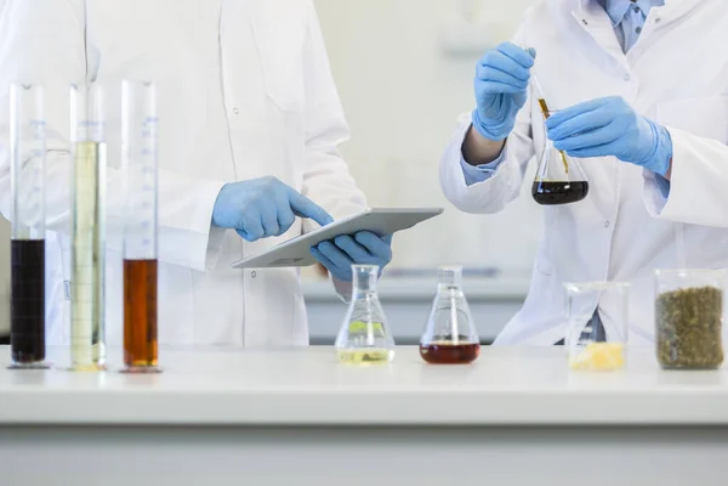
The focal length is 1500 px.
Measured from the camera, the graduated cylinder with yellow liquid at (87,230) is 1.4 m away.
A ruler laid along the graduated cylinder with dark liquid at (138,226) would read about 0.3 m.
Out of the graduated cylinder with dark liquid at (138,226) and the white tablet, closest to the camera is the graduated cylinder with dark liquid.
